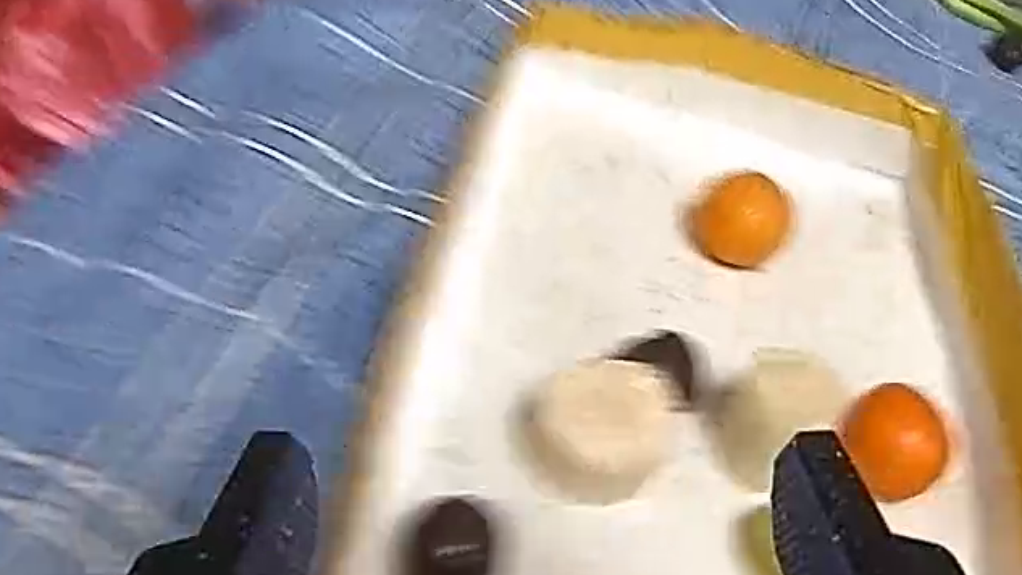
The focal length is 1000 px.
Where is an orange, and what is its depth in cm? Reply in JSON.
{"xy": [741, 220], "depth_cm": 33.6}
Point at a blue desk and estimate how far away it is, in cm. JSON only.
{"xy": [100, 333], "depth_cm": 23.7}
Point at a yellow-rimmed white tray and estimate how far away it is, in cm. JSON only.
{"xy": [1013, 333], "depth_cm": 30.2}
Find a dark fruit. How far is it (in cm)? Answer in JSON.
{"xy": [451, 554], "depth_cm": 21.7}
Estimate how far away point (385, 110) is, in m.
0.354
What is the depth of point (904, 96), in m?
0.395
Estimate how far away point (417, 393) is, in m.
0.267
